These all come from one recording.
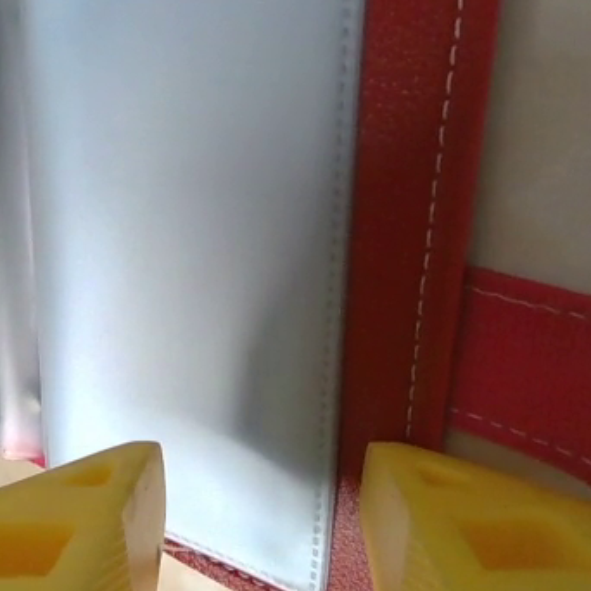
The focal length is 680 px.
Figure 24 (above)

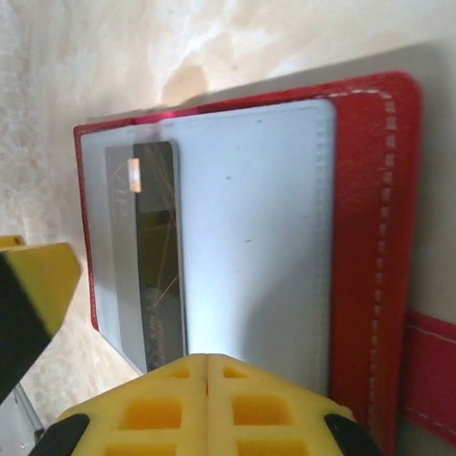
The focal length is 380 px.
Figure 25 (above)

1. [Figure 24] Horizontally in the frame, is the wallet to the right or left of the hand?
left
